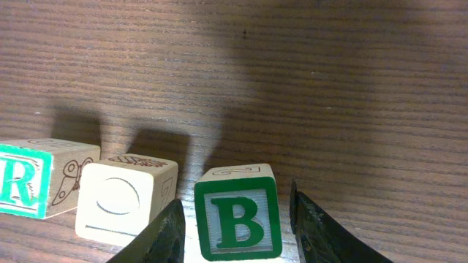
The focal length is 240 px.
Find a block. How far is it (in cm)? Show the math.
Location: (236, 197)
Endpoints: (197, 216), (278, 209)
Apparent span = √((278 − 197)² + (216 − 209)²) = 81 px
Actual span ≈ 2.9 cm
Depth = focal length × actual span / apparent span = 240 × 2.9 / 81 = 8.6 cm
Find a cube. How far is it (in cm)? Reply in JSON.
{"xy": [129, 182], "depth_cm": 9.0}
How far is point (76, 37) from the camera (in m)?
0.123
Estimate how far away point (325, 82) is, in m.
0.110
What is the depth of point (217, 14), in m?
0.115
